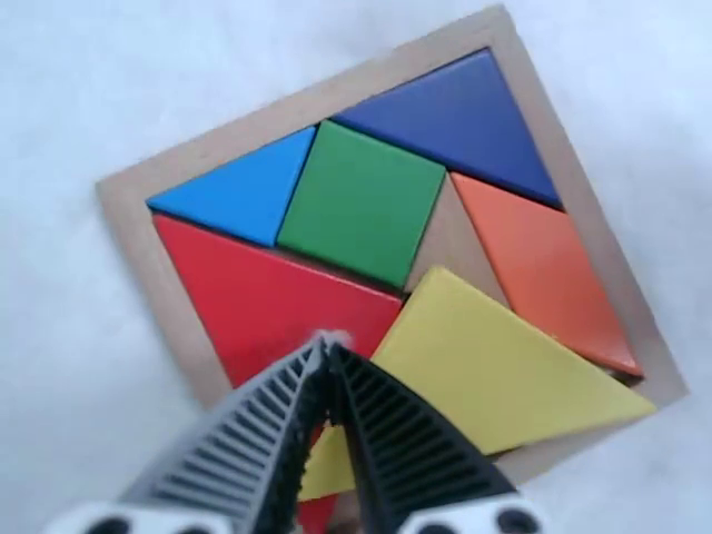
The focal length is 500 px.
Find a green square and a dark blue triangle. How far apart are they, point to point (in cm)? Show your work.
Green square: at (362, 201), depth ≈ 13.1 cm
Dark blue triangle: at (456, 111), depth ≈ 13.5 cm
Difference in the image plane ≈ 3.6 cm
Depth difference = 13.5 - 13.1 = 0.4 cm
Straight-line distance = √(difference in the image plane² + depth difference²) = √(3.6² + 0.4²) = 3.6 cm
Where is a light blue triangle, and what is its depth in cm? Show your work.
Pixel: (239, 195)
Edges: (230, 163), (267, 245)
Size in pixels = √((267 - 230)² + (245 - 163)²) = 90 px
Real size ≈ 2.3 cm
Depth = focal length · real size / size in pixels = 500 · 2.3 / 90 = 12.8 cm
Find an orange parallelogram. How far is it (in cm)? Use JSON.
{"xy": [546, 267], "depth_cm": 13.5}
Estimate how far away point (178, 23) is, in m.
0.14
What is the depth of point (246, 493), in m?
0.08
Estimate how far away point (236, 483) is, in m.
0.08
